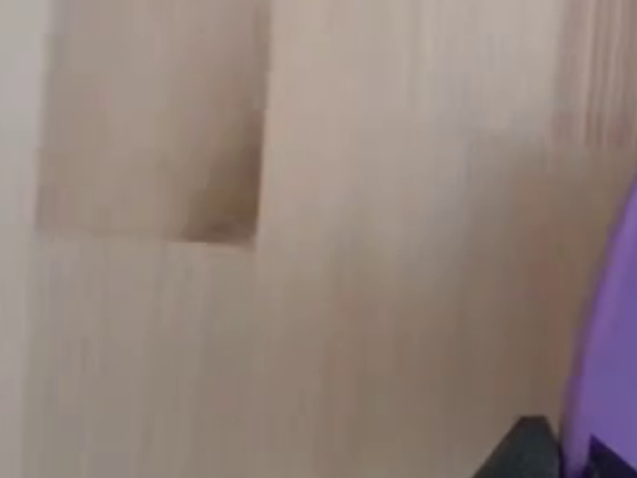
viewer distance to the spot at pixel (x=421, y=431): 18 centimetres
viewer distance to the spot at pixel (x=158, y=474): 18 centimetres
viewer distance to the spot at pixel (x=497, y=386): 18 centimetres
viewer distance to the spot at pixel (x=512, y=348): 18 centimetres
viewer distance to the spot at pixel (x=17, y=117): 18 centimetres
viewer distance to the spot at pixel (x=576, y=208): 18 centimetres
